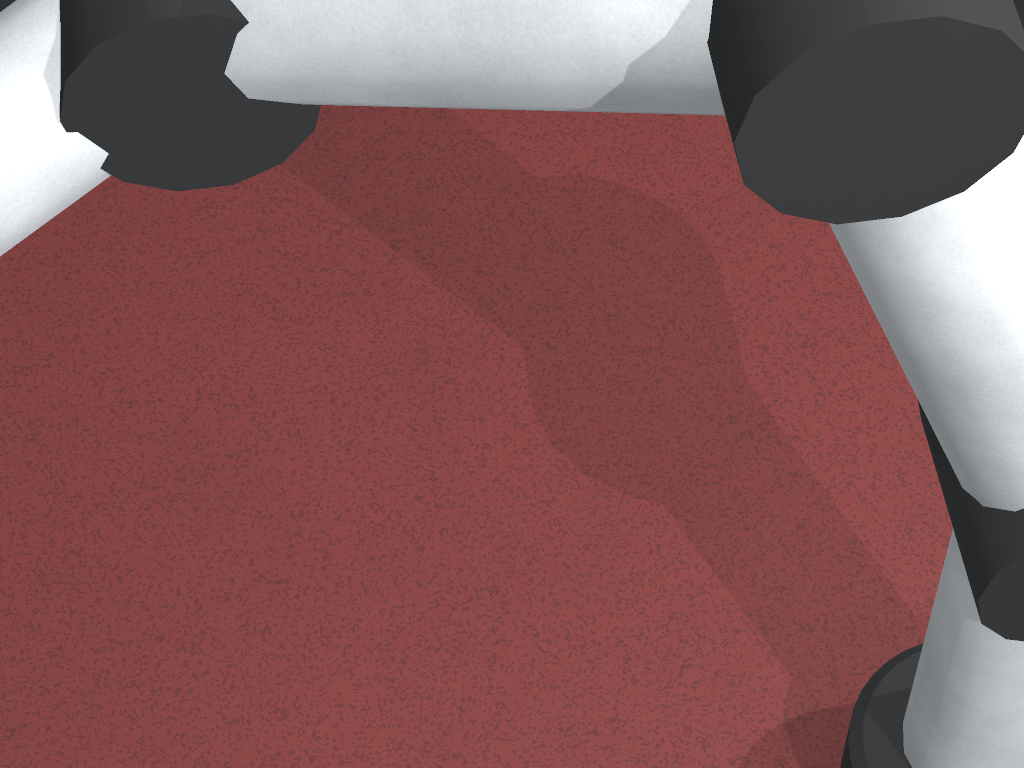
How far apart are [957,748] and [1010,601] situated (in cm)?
11.3

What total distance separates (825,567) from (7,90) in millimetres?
383

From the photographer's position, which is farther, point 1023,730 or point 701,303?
point 701,303

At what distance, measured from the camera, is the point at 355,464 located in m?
0.88

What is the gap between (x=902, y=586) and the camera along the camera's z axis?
84.9 cm

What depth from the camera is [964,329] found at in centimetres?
55.5

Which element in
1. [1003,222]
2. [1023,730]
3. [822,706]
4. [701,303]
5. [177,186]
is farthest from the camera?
[701,303]

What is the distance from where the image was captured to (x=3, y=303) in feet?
3.01

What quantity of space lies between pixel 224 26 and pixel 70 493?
14.02 inches

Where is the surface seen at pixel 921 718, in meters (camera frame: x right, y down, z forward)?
(0.120, 0.098, 0.750)

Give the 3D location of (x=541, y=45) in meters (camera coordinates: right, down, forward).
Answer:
(0.006, -0.067, 0.510)

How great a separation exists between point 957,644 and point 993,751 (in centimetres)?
5.0

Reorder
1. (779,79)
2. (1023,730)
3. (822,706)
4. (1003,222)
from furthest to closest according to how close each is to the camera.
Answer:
(822,706), (1023,730), (1003,222), (779,79)

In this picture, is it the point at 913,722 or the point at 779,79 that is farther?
the point at 913,722

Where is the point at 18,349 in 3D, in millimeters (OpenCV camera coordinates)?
(-175, -12, 907)

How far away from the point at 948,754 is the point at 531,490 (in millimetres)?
188

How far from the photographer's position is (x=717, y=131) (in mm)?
962

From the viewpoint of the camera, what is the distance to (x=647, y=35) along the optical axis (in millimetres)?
496

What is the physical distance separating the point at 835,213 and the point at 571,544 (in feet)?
1.23

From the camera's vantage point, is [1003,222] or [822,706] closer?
[1003,222]

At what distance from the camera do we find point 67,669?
833 mm

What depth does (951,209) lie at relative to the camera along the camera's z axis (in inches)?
20.44

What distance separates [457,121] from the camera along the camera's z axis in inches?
38.03
